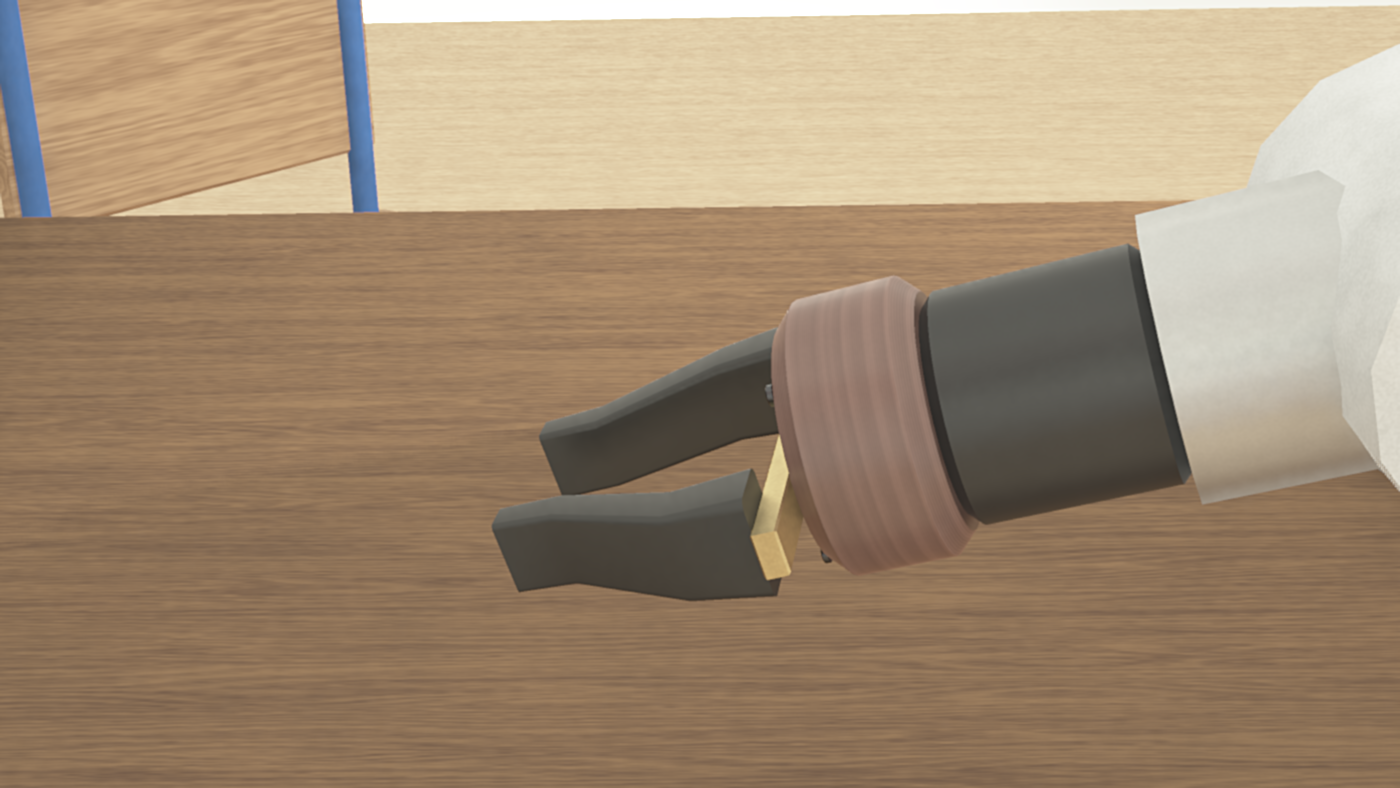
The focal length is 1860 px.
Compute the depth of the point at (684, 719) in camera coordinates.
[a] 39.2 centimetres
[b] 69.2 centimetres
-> b
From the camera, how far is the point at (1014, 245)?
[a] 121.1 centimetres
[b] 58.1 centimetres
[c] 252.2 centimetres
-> a
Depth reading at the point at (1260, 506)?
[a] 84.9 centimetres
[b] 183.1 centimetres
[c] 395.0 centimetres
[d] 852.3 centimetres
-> a
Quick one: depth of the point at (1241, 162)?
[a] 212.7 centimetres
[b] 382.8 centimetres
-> b
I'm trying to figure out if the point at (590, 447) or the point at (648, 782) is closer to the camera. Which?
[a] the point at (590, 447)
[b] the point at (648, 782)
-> a
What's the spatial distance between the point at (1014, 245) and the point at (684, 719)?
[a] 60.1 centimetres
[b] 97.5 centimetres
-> a
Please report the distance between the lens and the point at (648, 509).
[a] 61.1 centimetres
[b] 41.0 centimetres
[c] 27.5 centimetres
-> b
